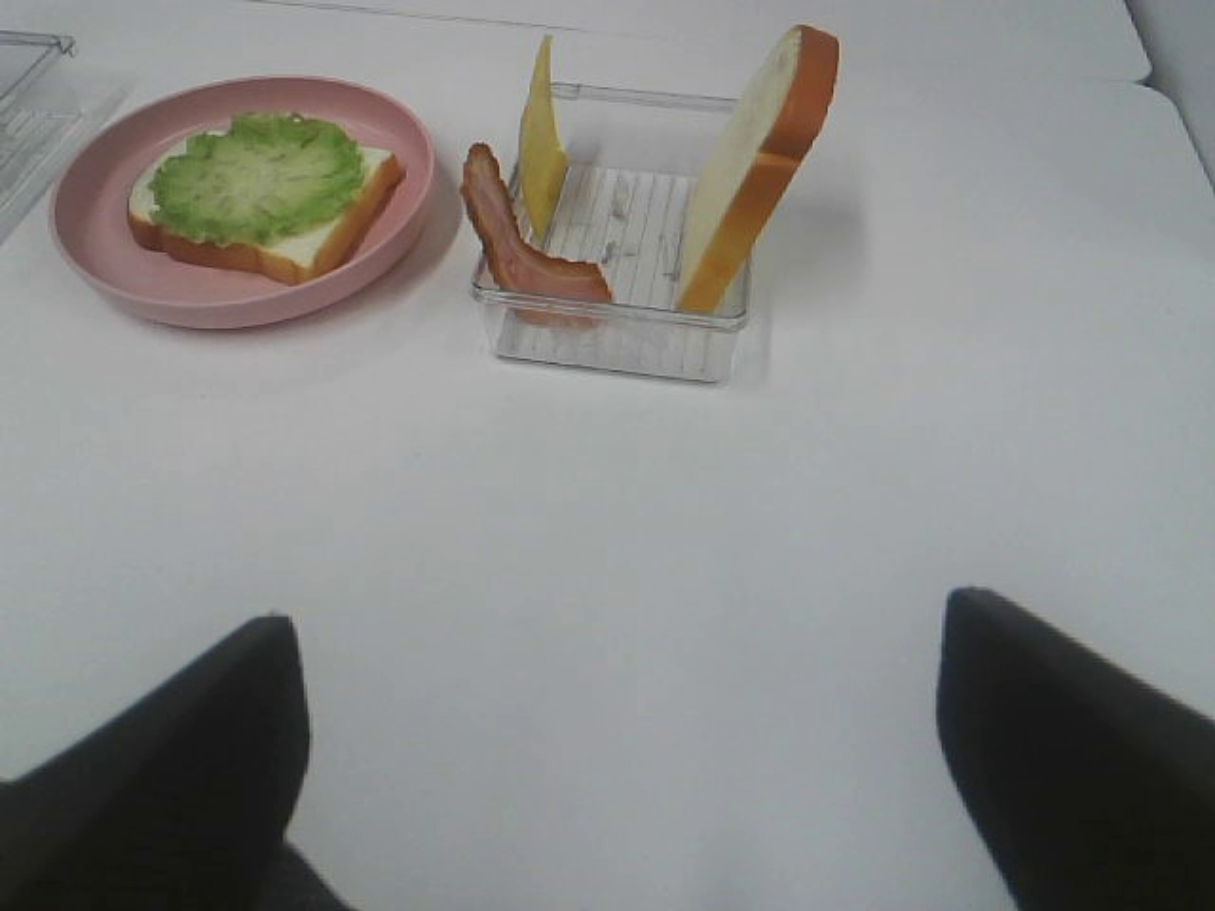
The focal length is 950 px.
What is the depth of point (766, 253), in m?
0.54
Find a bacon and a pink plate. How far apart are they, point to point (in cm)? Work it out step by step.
Bacon: at (524, 270), depth ≈ 46.6 cm
Pink plate: at (154, 285), depth ≈ 50.5 cm
Gap in the image plane ≈ 19.9 cm
Depth gap = 50.5 − 46.6 = 3.9 cm
Straight-line distance = √(gap in the image plane² + depth gap²) = √(19.9² + 3.9²) = 20.3 cm
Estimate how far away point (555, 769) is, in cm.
34.9
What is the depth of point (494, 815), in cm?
33.9
